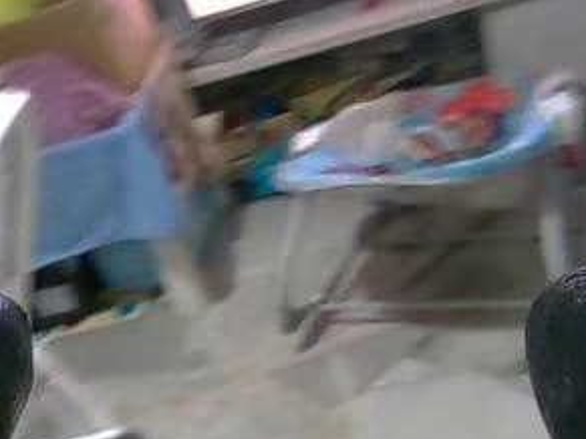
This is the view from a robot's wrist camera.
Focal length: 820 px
### What distance separates point (13, 309) from point (417, 166) in millimetres? No need to be exact.
1404 millimeters.

### For this photo, is point (566, 339) or point (528, 150) closer to the camera?
Point (566, 339).

### Give an estimate of the distance between point (566, 339) and point (544, 341). (Unit: millimetres) No need to be exact.
6 millimeters.

### What's the camera depth reading for point (544, 341) in millimetres? No need to be exact.
99 millimeters.

### Compare the depth of point (15, 333) and point (417, 166); which is closer to the camera?
Point (15, 333).

### Depth estimate for point (13, 309), please. (Unit: millimetres) No need to be exact.
98 millimeters.

